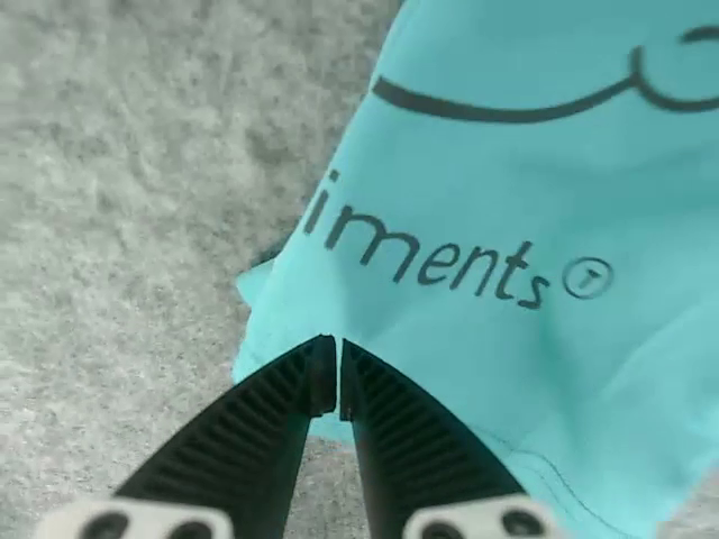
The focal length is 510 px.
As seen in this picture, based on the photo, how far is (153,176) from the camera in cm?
14.2

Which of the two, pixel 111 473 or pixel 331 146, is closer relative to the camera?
pixel 331 146

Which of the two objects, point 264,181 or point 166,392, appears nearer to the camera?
point 264,181

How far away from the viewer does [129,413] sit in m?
0.21

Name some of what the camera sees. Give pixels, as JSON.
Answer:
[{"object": "teal shirt", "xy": [527, 201]}]

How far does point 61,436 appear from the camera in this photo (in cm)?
22.1

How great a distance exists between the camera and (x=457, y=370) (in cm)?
14.6

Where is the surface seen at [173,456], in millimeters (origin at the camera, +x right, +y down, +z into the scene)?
(-34, 32, 88)

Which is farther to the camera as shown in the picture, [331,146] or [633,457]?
[633,457]

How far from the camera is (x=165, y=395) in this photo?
0.647 feet

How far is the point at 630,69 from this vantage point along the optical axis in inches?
4.36

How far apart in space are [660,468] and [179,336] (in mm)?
162

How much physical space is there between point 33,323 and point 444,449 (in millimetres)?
162

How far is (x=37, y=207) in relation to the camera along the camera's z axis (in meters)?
0.15

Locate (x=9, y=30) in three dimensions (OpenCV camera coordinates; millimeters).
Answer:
(-88, -58, 122)

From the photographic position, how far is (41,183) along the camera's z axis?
0.15 meters

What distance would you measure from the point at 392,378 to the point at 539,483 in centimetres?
7.6

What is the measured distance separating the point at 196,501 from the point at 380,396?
0.141 ft
